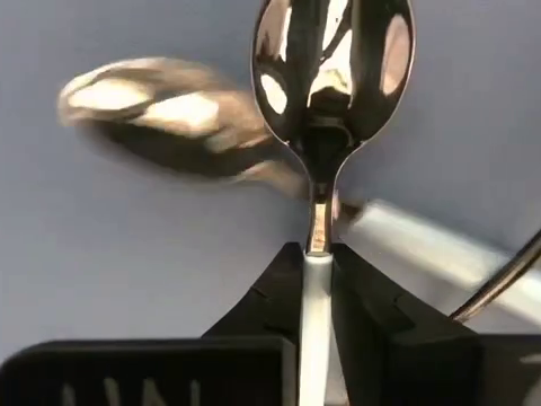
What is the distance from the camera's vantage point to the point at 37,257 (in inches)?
4.93

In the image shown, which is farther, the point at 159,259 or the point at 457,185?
the point at 159,259

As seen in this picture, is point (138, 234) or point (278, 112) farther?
point (138, 234)

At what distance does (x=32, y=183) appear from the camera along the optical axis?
10.5 centimetres

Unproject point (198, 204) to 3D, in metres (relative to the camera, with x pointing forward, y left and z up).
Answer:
(0.105, 0.020, 0.000)

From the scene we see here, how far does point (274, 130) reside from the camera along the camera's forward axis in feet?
0.266

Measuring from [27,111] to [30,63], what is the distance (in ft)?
0.042

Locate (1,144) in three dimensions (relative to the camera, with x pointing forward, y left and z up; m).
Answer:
(0.098, 0.070, 0.015)

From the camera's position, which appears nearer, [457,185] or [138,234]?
[457,185]

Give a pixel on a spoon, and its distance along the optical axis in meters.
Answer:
(331, 68), 0.072 meters

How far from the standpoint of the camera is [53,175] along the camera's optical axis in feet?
0.338

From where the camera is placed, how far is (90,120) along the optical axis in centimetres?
8.4

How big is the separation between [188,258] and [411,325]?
0.078m

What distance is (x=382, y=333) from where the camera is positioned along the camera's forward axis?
0.193ft

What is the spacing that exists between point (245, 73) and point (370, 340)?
0.194 feet

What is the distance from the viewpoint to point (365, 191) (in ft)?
0.317

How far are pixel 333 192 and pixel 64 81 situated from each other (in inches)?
2.65

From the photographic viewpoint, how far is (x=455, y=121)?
8.2 cm
